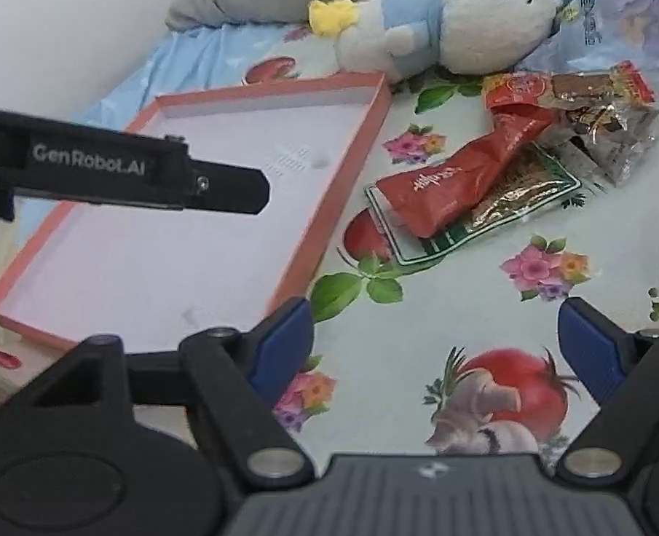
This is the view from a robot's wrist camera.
Locate a red packet with one point.
(461, 183)
How far is the spot at (306, 484) from the spot at (304, 84)? Round it. Don't use digits.
fifty-four centimetres
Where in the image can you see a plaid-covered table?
not in this picture
Give the pixel coordinates of the shallow pink lid.
(348, 180)
Say the depth of the spot at (111, 49). Round it. Don't use digits.
one hundred twenty-one centimetres
